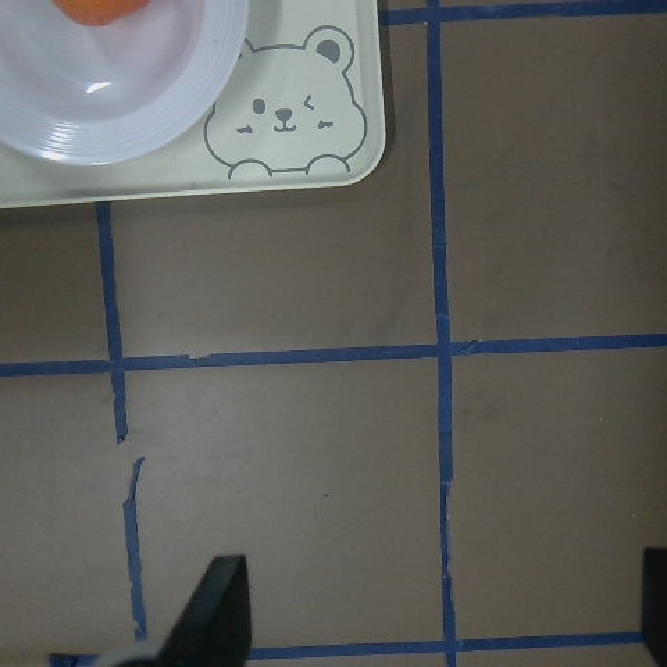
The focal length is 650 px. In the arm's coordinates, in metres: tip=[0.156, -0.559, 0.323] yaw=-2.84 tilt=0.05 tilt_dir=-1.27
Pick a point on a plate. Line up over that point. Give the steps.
Plate: at (111, 82)
Where the gripper would land: (411, 384)
Error right in the picture ≈ -0.205 m
Error up in the picture ≈ 0.223 m
Picture right, in the arm's axes = (cos(yaw), sin(yaw)) = (cos(-2.84), sin(-2.84)) = (-0.955, -0.297)
Picture up, in the arm's axes = (-sin(yaw), cos(yaw)) = (0.297, -0.955)
Move = error right * picture right + error up * picture up = -0.205 * (-0.955, -0.297) + 0.223 * (0.297, -0.955) = (0.262, -0.152) m
Goal = tip + move = (0.156, -0.559) + (0.262, -0.152) = (0.418, -0.711) m
Distance to move = sqrt(0.262^2 + (-0.152)^2) = 0.303 m
Lined up before moving (within 0.02 m)? 0.303 >= 0.02, so no
